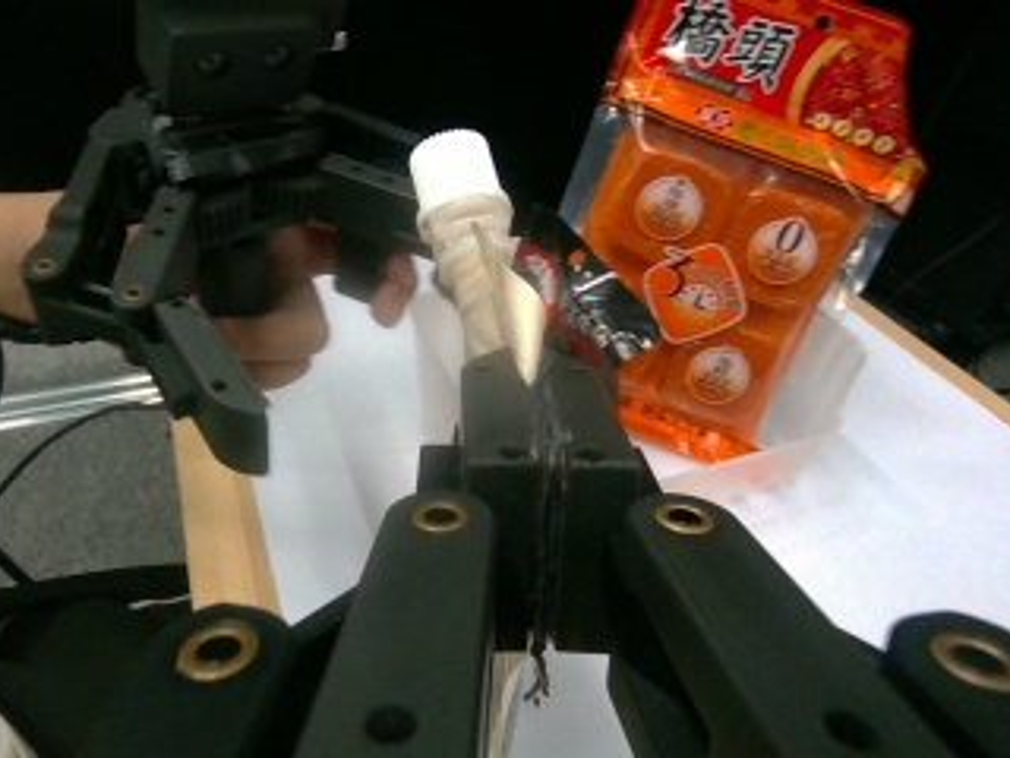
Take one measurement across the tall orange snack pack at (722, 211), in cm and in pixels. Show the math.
Physical size ≈ 17.3 cm
Edge pixels: (578, 160), (866, 263)
Apparent size = √((866 − 578)² + (263 − 160)²) = 306 px
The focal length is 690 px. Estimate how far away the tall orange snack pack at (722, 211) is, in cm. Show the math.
Depth = focal length × physical size / apparent size = 690 × 17.3 / 306 = 39.0 cm
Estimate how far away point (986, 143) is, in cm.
132.0
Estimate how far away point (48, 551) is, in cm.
111.0
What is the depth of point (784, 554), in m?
0.383
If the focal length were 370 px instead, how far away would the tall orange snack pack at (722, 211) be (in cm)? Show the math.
Depth = focal length × physical size / apparent size = 370 × 17.3 / 306 = 20.9 cm
